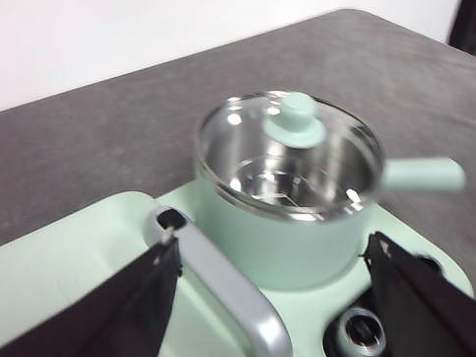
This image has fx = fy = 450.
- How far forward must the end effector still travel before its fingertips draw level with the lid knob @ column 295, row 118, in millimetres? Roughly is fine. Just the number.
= 224
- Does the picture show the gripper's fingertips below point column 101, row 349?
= no
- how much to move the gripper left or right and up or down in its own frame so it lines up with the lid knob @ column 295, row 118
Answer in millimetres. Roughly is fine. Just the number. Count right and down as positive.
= (15, 34)
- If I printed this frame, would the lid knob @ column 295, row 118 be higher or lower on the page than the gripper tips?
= higher
